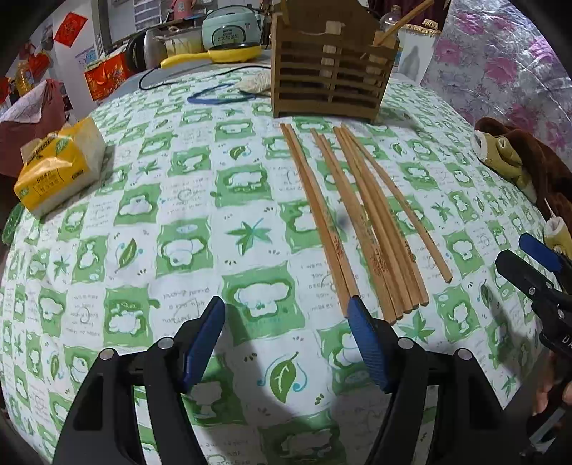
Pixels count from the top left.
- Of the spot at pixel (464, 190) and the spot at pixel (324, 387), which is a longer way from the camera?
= spot at pixel (464, 190)
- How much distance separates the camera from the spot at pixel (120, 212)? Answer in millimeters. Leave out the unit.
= 151
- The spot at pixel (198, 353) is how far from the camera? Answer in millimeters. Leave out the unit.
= 75
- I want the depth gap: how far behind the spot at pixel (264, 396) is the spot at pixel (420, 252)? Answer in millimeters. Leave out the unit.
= 55
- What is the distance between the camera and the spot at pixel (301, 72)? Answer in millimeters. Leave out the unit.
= 192
